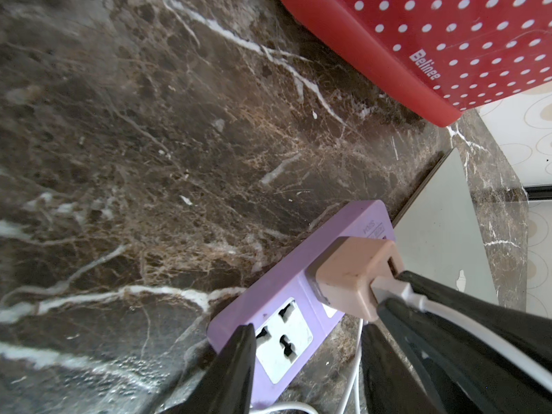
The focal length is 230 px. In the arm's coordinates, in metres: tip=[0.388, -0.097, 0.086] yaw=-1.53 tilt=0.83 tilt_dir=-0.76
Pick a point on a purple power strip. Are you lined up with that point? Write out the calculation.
Purple power strip: at (285, 285)
Where the gripper would land if lowered straight down: (249, 302)
Error right in the image ≈ 0.019 m
Error up in the image ≈ 0.008 m
Image right, in the arm's axes = (cos(yaw), sin(yaw)) = (cos(-1.53), sin(-1.53)) = (0.041, -0.999)
Image up, in the arm's axes = (-sin(yaw), cos(yaw)) = (0.999, 0.041)
Move = error right × image right + error up × image up = 0.019 × (0.041, -0.999) + 0.008 × (0.999, 0.041) = (0.009, -0.019) m
Target = tip + move = (0.388, -0.097) + (0.009, -0.019) = (0.397, -0.116) m
Length of the move = √(0.009² + (-0.019)²) = 0.021 m
Lined up (within 0.02 m)? 0.021 ≥ 0.02, so no
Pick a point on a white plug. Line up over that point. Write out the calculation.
White plug: at (393, 287)
Where the gripper would land if lowered straight down: (249, 302)
Error right in the image ≈ 0.038 m
Error up in the image ≈ 0.016 m
Image right, in the arm's axes = (cos(yaw), sin(yaw)) = (cos(-1.53), sin(-1.53)) = (0.041, -0.999)
Image up, in the arm's axes = (-sin(yaw), cos(yaw)) = (0.999, 0.041)
Move = error right × image right + error up × image up = 0.038 × (0.041, -0.999) + 0.016 × (0.999, 0.041) = (0.018, -0.037) m
Target = tip + move = (0.388, -0.097) + (0.018, -0.037) = (0.406, -0.134) m
Length of the move = √(0.018² + (-0.037)²) = 0.041 m
Lined up before moving (within 0.02 m)? 0.041 ≥ 0.02, so no
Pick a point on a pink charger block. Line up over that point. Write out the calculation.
Pink charger block: at (347, 275)
Where the gripper would land if lowered straight down: (249, 302)
Error right in the image ≈ 0.034 m
Error up in the image ≈ 0.019 m
Image right, in the arm's axes = (cos(yaw), sin(yaw)) = (cos(-1.53), sin(-1.53)) = (0.041, -0.999)
Image up, in the arm's axes = (-sin(yaw), cos(yaw)) = (0.999, 0.041)
Move = error right × image right + error up × image up = 0.034 × (0.041, -0.999) + 0.019 × (0.999, 0.041) = (0.020, -0.033) m
Target = tip + move = (0.388, -0.097) + (0.020, -0.033) = (0.408, -0.130) m
Length of the move = √(0.020² + (-0.033)²) = 0.039 m
Lined up before moving (within 0.02 m)? 0.039 ≥ 0.02, so no
